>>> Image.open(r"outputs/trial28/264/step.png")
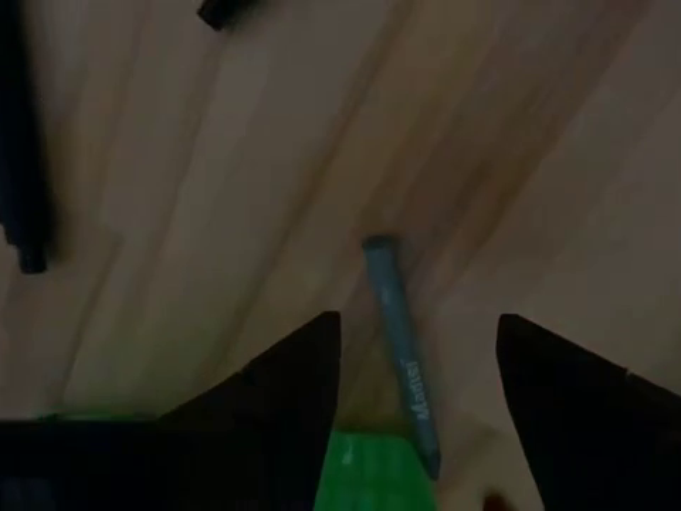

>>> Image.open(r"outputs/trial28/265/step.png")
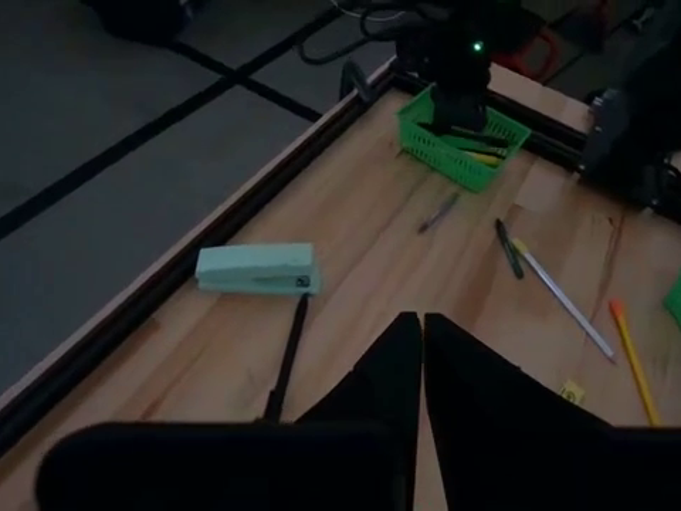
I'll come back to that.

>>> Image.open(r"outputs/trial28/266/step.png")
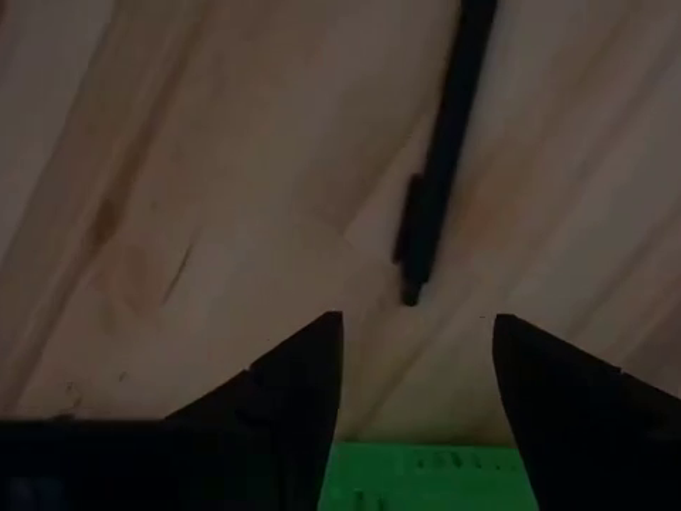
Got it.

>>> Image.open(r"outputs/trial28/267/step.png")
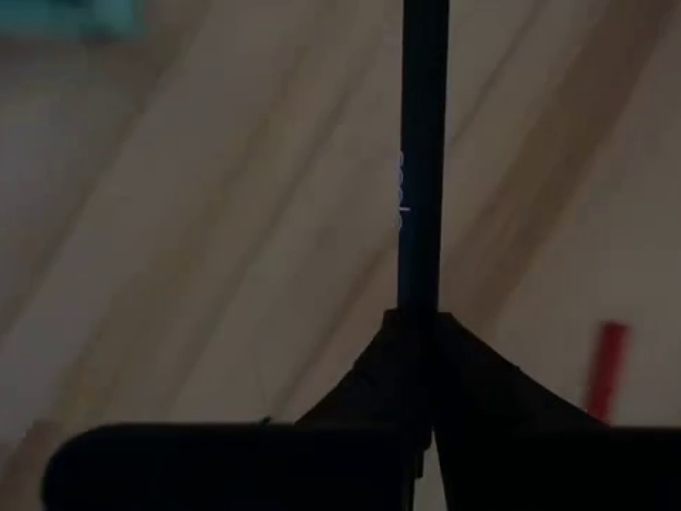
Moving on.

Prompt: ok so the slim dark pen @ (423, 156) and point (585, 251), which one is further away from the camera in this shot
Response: Point (585, 251), I'd say.

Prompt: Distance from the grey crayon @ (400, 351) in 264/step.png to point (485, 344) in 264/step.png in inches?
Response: Straight line: 1.0 inches.

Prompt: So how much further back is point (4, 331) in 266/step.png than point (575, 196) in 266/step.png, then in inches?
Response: 0.9 inches behind.

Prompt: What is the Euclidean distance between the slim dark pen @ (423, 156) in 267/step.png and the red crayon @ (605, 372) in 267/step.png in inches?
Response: My estimate is 5.1 inches.

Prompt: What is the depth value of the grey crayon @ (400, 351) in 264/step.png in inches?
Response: Depth: 5.4 inches.

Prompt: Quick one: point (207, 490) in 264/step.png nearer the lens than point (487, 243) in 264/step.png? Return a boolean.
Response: True

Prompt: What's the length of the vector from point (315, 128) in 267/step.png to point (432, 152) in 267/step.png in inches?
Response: That's roughly 2.9 inches.

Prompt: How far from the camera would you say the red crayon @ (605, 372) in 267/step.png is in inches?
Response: Estimated at 6.6 inches.

